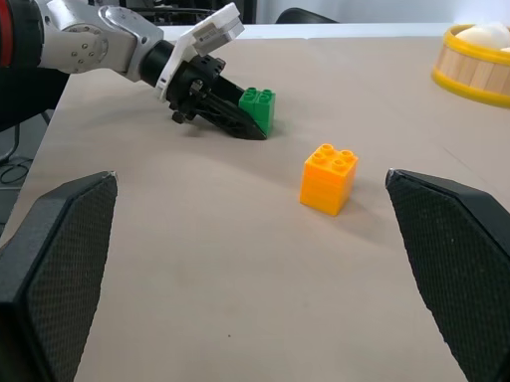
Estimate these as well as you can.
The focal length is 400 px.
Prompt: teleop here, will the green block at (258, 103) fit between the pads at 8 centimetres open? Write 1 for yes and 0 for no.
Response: 1

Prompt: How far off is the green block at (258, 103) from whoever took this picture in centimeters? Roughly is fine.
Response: Approximately 38 centimetres.

